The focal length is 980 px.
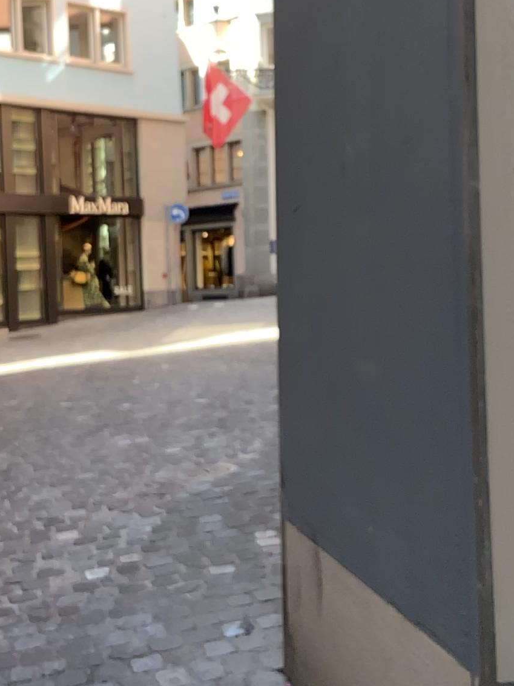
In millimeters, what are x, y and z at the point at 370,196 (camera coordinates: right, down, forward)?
(222, -285, 1911)

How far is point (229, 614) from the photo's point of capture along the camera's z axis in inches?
120

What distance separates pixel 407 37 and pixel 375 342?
0.58 meters

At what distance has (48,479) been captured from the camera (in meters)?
4.92

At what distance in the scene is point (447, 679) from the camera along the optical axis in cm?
171

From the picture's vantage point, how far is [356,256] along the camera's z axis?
2.00 meters

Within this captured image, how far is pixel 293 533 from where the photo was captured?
2557mm

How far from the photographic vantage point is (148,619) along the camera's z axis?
10.1 feet

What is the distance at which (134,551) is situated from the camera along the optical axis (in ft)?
12.2

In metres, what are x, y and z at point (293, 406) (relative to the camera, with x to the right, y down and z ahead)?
(0.09, 0.16, 2.48)

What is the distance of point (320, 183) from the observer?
2.20m

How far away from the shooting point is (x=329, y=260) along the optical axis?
218 centimetres

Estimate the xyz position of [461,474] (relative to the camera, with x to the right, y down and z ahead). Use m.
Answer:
(0.33, 0.21, 1.61)
